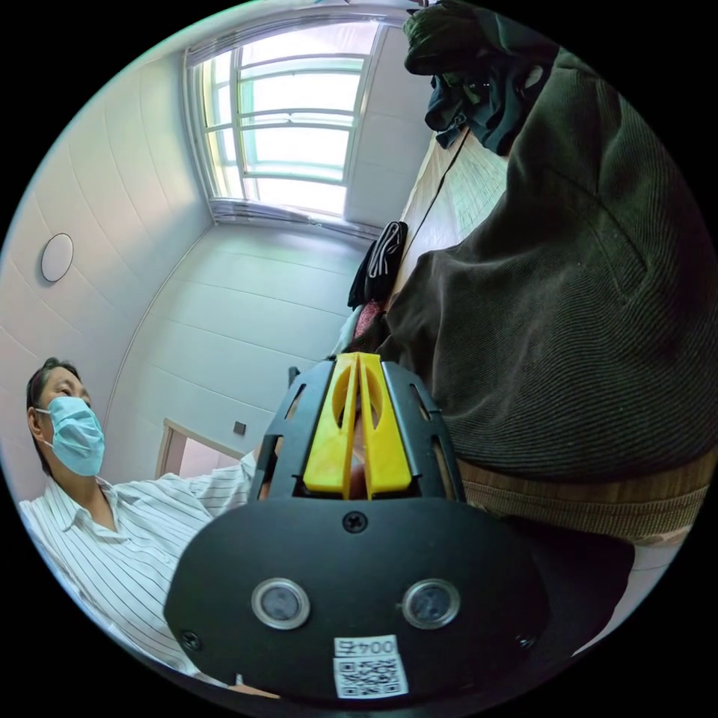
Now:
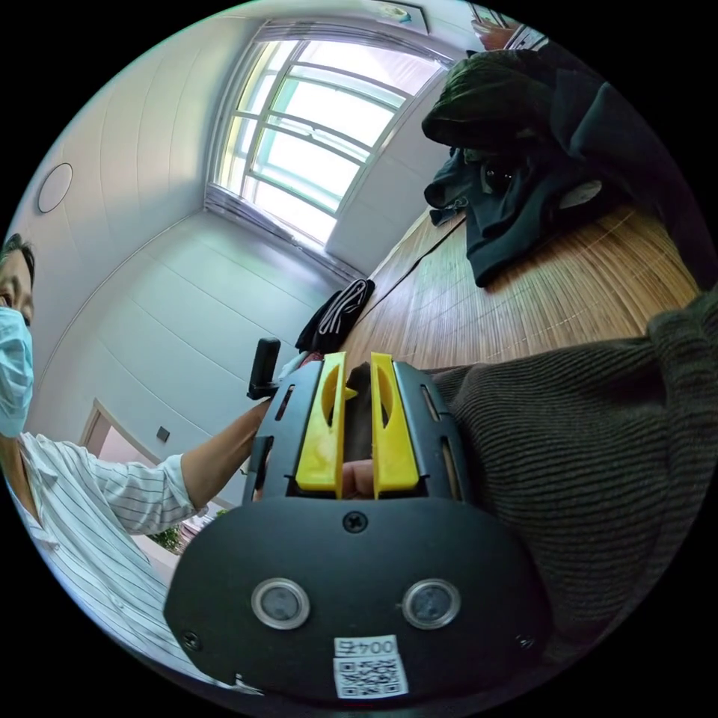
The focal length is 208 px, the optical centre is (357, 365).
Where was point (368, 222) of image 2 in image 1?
[376, 179]
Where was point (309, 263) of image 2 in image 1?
[333, 236]
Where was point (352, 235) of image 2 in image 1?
[365, 196]
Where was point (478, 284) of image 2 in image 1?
[500, 154]
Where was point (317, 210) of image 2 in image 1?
[324, 185]
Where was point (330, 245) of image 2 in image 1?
[347, 213]
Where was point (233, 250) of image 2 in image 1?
[257, 247]
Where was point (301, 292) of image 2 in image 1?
[334, 264]
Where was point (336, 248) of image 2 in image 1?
[355, 214]
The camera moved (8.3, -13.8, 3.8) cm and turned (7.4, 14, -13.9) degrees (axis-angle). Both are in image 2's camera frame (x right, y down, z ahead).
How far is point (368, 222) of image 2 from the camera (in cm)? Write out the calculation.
Match in image 1: (376, 179)
Lens distortion: too large to triangulate
Depth by eye ≈ 187.9 cm
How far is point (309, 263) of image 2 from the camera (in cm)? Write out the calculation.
Match in image 1: (333, 236)
Lens distortion: too large to triangulate
Depth by eye ≈ 246.9 cm
